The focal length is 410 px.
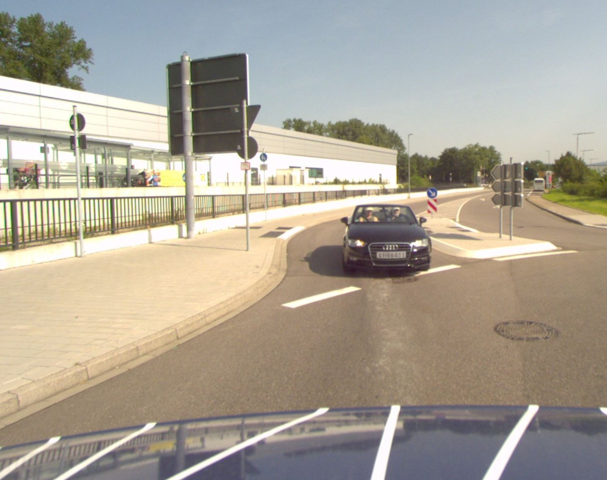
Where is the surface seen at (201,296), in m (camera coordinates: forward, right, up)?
(7.08, -1.49, -0.87)

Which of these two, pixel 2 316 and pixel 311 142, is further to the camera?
pixel 311 142

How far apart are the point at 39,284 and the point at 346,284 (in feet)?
17.3

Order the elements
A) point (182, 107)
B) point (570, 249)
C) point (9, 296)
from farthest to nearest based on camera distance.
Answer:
point (182, 107) → point (570, 249) → point (9, 296)

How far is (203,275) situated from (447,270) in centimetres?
508

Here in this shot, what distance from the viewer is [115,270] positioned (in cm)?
963

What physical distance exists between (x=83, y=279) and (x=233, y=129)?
235 inches

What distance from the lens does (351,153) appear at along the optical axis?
210ft

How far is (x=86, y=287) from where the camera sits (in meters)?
8.01

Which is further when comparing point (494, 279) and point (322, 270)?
point (322, 270)

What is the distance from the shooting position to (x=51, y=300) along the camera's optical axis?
7.30m

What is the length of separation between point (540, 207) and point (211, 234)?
2931cm

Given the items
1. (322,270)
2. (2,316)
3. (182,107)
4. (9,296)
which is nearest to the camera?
(2,316)

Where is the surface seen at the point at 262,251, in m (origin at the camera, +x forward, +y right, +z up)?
(11.68, -0.96, -0.27)

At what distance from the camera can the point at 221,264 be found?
9879 mm

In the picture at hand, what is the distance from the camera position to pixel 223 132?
42.4 feet

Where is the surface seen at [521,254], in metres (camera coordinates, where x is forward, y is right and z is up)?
(10.03, 5.85, -0.43)

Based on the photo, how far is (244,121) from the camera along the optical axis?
10375mm

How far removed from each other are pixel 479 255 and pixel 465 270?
4.78 ft

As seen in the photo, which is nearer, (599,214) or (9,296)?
(9,296)

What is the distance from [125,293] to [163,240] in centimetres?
601

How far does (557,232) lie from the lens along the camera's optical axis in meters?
16.3

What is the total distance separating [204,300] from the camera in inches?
271
